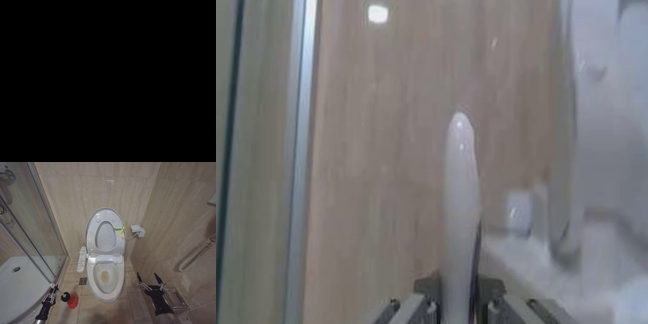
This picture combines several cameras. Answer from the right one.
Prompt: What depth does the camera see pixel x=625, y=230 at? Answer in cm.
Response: It's 57.5 cm away.

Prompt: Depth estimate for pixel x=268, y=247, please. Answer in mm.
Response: Close to 844 mm.

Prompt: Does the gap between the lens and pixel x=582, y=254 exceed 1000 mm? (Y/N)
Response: N.

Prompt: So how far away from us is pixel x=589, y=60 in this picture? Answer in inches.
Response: Close to 24.1 in.

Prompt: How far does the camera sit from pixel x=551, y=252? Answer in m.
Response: Approximately 0.578 m.

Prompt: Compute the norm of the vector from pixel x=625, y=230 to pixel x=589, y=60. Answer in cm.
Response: They're about 20.6 cm apart.

